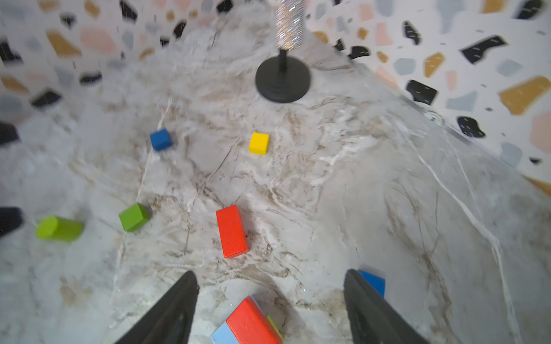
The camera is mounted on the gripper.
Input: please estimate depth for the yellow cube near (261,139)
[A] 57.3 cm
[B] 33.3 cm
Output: [B] 33.3 cm
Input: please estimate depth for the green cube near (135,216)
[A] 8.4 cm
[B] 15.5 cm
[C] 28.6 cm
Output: [C] 28.6 cm
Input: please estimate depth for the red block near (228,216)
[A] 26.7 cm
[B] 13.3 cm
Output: [A] 26.7 cm
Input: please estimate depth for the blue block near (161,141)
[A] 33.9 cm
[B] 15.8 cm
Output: [A] 33.9 cm
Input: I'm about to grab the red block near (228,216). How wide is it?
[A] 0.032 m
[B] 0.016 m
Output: [A] 0.032 m
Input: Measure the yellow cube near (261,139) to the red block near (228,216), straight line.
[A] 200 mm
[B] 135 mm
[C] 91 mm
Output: [B] 135 mm
